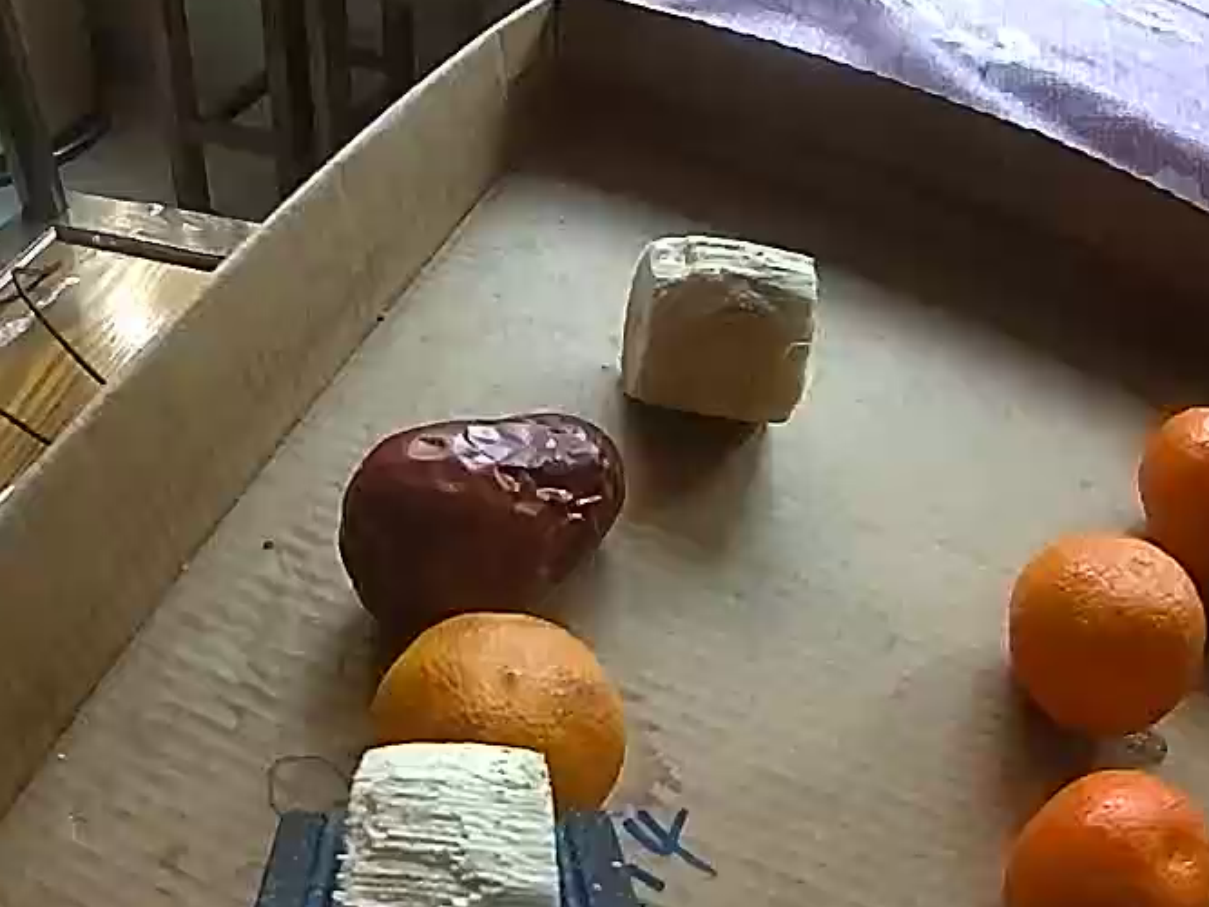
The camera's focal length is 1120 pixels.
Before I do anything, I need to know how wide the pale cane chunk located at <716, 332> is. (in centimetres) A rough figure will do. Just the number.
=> 3
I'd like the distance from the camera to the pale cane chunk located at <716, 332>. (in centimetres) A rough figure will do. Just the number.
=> 19
